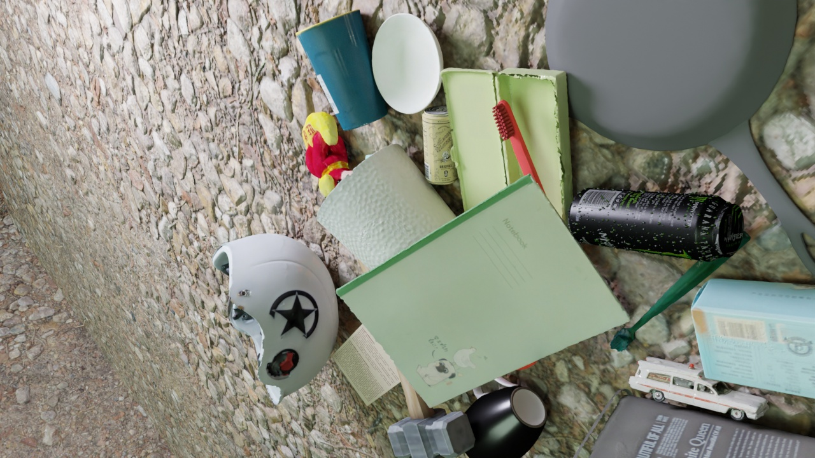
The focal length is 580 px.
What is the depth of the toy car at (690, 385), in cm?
54.6
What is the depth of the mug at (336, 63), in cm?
67.9
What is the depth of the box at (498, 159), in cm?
58.5
